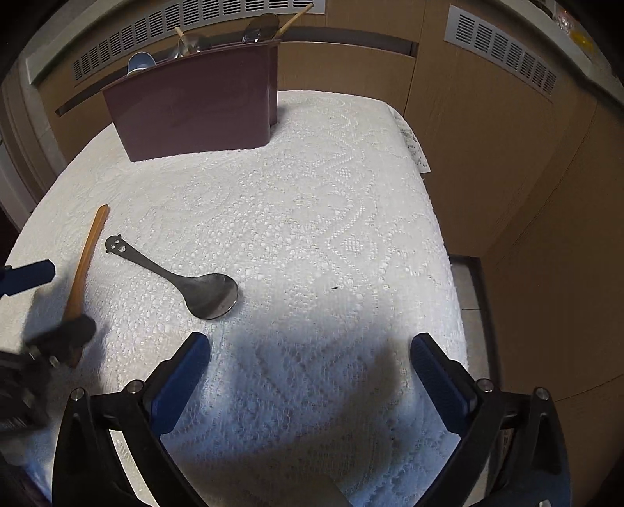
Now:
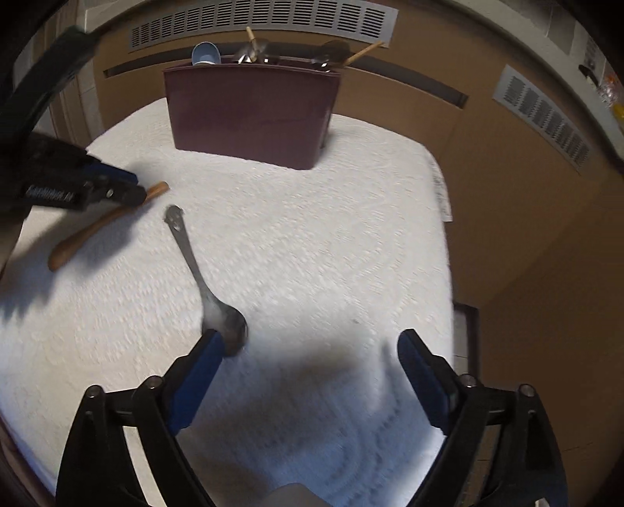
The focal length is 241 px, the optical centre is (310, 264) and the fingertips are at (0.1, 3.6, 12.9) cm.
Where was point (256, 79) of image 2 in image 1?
[187, 70]
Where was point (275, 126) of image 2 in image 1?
[217, 112]
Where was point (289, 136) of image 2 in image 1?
[234, 117]
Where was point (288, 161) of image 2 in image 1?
[241, 143]
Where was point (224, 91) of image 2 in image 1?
[160, 92]
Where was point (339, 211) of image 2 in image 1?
[299, 177]
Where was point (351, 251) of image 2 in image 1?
[319, 214]
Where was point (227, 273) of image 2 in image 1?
[189, 267]
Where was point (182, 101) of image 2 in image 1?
[126, 114]
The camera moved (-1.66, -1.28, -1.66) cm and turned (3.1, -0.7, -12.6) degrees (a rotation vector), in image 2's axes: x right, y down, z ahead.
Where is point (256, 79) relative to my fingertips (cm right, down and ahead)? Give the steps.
Match in image 1: (187, 70)
Lens distortion: too large to triangulate
Depth by eye ≈ 15.7 cm
Right of the camera ≈ -4.6 cm
Down from the camera ≈ -15.9 cm
Offset = (right, down, depth) - fingertips = (-4.6, -15.9, 15.7) - (0.1, 3.6, 12.9) = (-4.7, -19.5, 2.8) cm
Would closing now pinch that exact spot? no
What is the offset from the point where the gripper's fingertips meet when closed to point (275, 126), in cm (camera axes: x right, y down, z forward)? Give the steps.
Match in image 1: (217, 112)
Lens distortion: too large to triangulate
Depth by eye ≈ 19.5 cm
Right of the camera ≈ -3.3 cm
Down from the camera ≈ -12.8 cm
Offset = (right, down, depth) - fingertips = (-3.3, -12.8, 19.5) - (0.1, 3.6, 12.9) = (-3.4, -16.4, 6.6) cm
Would closing now pinch that exact spot? no
